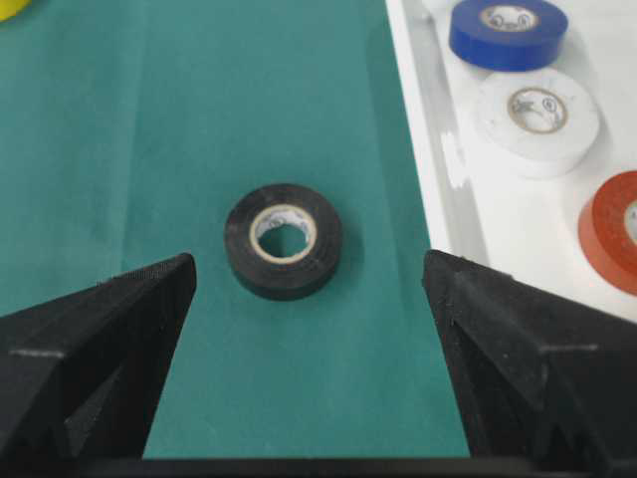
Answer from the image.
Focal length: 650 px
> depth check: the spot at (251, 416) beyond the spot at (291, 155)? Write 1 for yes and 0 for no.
0
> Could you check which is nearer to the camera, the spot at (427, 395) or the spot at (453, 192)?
the spot at (427, 395)
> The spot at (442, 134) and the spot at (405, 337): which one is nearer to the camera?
the spot at (405, 337)
